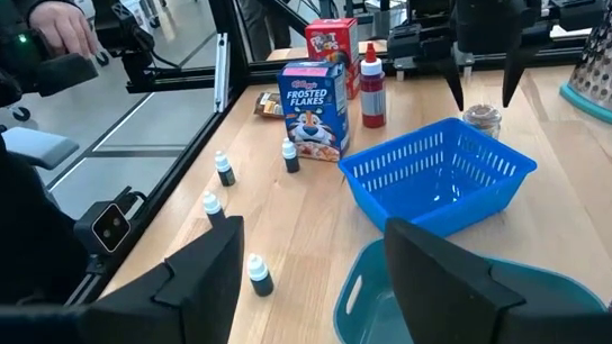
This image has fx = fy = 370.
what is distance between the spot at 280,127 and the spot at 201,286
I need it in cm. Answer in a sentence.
Going straight from the spot at 280,127 to the spot at 201,286 covers 52.4 cm.

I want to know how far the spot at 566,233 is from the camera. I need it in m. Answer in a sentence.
The spot at 566,233 is at a depth of 0.350 m.

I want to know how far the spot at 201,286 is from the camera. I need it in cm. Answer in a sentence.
Measured from the camera, the spot at 201,286 is 6.6 cm away.

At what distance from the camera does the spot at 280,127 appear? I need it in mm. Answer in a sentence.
From where the picture was taken, the spot at 280,127 is about 582 mm away.

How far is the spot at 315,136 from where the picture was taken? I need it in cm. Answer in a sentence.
Looking through the camera, the spot at 315,136 is about 47.4 cm away.

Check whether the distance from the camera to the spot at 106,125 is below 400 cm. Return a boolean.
true

